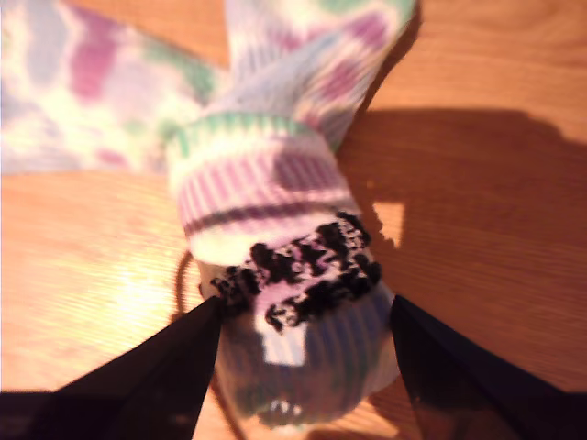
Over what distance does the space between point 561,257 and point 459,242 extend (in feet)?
0.138

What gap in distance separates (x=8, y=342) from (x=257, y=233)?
0.119 meters

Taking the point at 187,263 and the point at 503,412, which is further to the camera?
the point at 187,263

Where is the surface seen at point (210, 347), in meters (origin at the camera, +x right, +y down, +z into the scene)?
(-0.025, 0.035, 0.116)

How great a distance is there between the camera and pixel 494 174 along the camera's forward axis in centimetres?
16.8

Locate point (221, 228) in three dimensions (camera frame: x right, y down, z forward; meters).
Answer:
(-0.022, 0.002, 0.119)

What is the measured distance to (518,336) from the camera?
16.7 centimetres

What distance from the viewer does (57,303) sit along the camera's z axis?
0.532 ft

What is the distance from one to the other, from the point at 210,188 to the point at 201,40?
78 millimetres

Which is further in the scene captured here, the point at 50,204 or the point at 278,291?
the point at 50,204

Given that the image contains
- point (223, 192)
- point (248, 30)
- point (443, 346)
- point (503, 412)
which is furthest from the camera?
point (248, 30)

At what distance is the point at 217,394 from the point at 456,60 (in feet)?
0.536

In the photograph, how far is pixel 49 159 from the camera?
15.6cm

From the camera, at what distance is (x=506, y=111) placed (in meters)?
0.169

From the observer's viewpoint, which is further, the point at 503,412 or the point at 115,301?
the point at 115,301

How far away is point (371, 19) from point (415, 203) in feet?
0.228

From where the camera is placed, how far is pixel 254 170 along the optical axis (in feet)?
0.399

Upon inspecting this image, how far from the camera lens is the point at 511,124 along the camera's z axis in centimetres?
16.9

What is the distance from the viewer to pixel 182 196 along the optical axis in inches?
5.03

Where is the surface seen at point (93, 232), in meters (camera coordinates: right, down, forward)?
(-0.081, 0.004, 0.163)

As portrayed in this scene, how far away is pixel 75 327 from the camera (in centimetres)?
16.2

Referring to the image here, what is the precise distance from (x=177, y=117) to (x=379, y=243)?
9.0cm

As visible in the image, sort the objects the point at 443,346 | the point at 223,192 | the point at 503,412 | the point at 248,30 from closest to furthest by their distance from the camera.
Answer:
the point at 503,412
the point at 443,346
the point at 223,192
the point at 248,30
